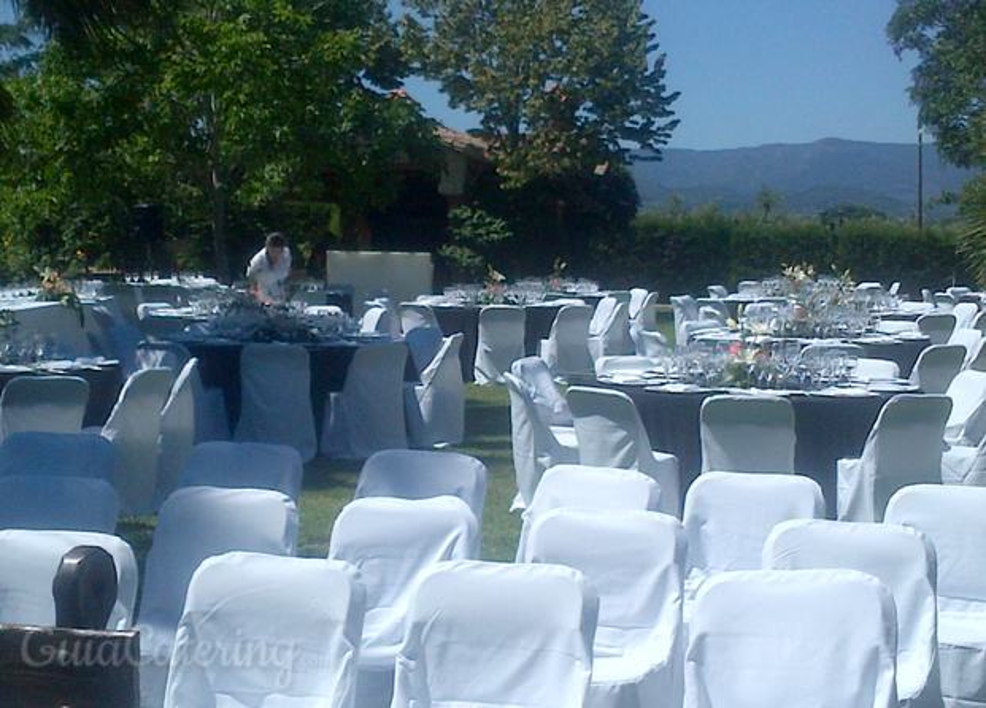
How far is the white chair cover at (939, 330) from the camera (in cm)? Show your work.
Edges: (916, 323), (956, 323)
Physical span ~ 36.5 cm
Span in pixels = 956 - 916 = 40 px
Focal length ~ 1650 px
Depth = focal length * physical span / span in pixels = 1650 * 36.5 / 40 = 1505.6 cm
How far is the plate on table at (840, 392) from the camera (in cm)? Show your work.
Edges: (810, 394), (876, 393)
Physical span ~ 36.1 cm
Span in pixels = sqrt((876 - 810)**2 + (394 - 393)**2) = 66 px
Depth = focal length * physical span / span in pixels = 1650 * 36.1 / 66 = 902.5 cm
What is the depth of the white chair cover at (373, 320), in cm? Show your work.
Edges: (359, 322), (388, 322)
Physical span ~ 27.4 cm
Span in pixels = 388 - 359 = 29 px
Depth = focal length * physical span / span in pixels = 1650 * 27.4 / 29 = 1559.0 cm
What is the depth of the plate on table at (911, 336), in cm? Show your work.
Edges: (893, 336), (928, 337)
Physical span ~ 28.8 cm
Span in pixels = sqrt((928 - 893)**2 + (337 - 336)**2) = 35 px
Depth = focal length * physical span / span in pixels = 1650 * 28.8 / 35 = 1357.7 cm
